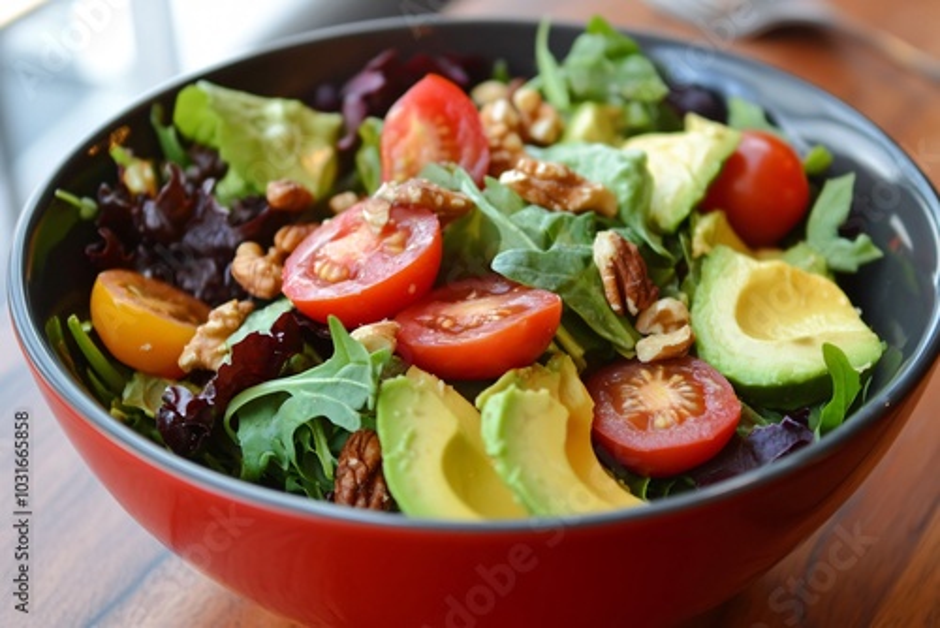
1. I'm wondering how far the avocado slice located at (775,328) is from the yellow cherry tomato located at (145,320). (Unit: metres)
~0.156 metres
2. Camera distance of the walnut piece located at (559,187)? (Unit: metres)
~0.494 metres
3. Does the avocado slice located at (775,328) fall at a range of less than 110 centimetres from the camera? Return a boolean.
true
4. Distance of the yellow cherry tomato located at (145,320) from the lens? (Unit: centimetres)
~47.1 centimetres
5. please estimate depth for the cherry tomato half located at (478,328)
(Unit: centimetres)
~44.1 centimetres
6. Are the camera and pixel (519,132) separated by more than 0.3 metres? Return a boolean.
true
